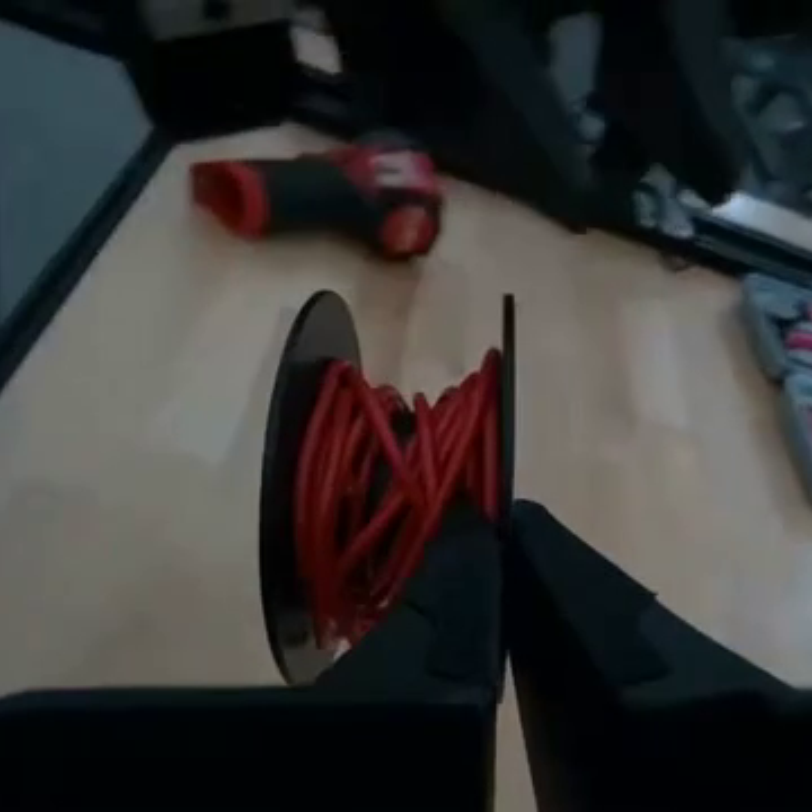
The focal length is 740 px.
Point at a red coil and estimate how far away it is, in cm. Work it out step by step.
Position in the image: (366, 519)
Edges: (294, 498), (497, 498)
Apparent span = 497 − 294 = 203 px
True span ≈ 3.2 cm
Depth = focal length × true span ÷ apparent span = 740 × 3.2 ÷ 203 = 11.7 cm
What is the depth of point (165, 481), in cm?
37.4
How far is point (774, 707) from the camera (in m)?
0.037
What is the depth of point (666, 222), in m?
0.681
